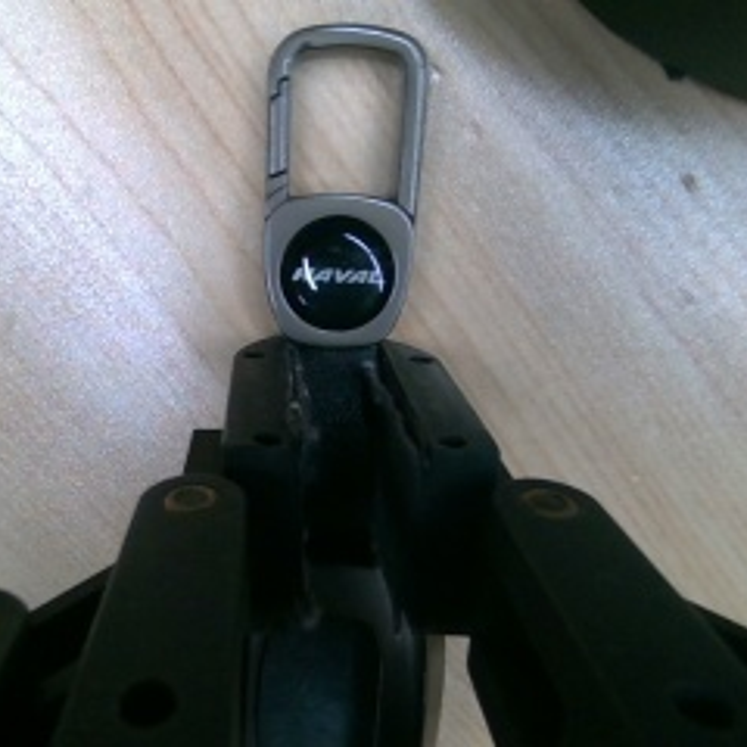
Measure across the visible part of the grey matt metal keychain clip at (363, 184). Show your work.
True size ~ 2.1 cm
Edges: (269, 183), (416, 186)
Size in pixels = sqrt((416 - 269)**2 + (186 - 183)**2) = 147 px
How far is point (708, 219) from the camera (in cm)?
10.0
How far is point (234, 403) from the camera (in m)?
0.08
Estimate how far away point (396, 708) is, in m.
0.08
